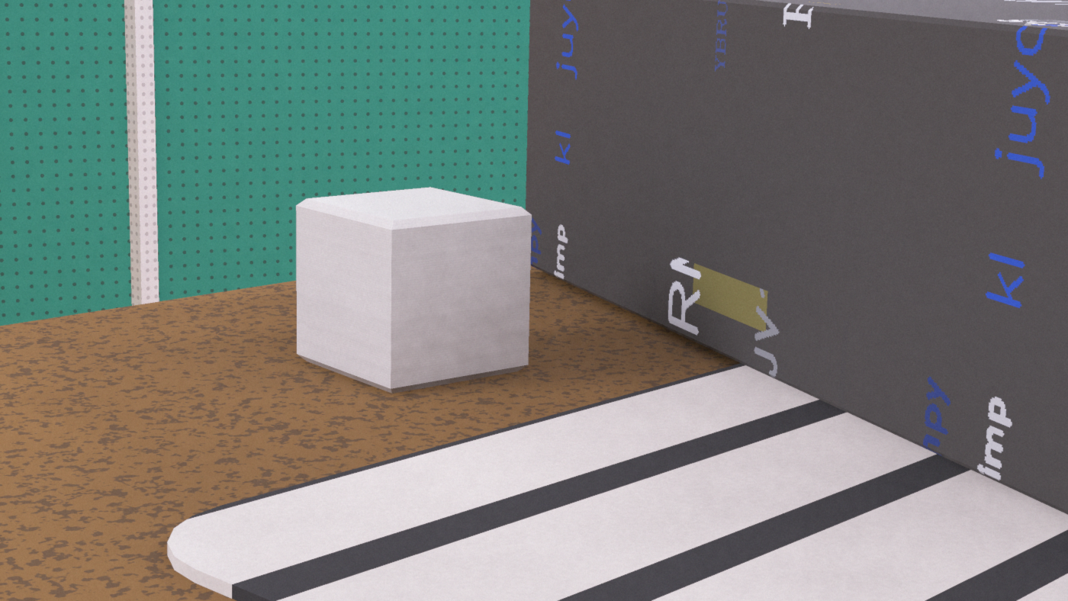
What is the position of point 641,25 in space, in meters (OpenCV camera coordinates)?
(0.020, -0.051, 0.333)

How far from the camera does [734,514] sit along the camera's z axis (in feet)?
0.750

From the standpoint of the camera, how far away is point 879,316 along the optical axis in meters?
0.267

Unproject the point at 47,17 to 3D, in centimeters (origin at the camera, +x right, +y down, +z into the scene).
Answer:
(-81.5, -47.4, 299.6)

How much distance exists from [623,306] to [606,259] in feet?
0.037

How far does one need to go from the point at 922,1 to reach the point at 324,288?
0.114m

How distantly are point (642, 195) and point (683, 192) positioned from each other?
0.053 feet

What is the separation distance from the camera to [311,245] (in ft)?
0.988

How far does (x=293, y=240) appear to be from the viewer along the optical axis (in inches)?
127.05

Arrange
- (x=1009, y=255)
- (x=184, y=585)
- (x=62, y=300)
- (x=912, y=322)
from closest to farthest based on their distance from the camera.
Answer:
(x=184, y=585) < (x=1009, y=255) < (x=912, y=322) < (x=62, y=300)

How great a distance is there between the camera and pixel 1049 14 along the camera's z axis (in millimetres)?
270

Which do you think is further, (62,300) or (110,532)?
(62,300)

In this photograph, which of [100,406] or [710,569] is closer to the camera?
[710,569]

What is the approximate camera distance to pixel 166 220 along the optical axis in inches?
123.51

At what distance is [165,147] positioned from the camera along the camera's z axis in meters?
3.110

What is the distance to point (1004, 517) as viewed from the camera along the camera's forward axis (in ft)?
0.754

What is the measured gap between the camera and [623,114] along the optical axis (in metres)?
0.342

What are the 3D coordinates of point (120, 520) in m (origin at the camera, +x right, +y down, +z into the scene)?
(-0.052, 0.028, 0.226)

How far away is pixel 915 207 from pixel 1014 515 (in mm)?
49

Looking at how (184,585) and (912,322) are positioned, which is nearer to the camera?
(184,585)

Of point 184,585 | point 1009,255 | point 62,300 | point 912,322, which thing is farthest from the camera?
point 62,300

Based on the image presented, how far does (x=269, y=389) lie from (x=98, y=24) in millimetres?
2866

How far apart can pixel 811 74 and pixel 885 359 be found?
1.86 inches
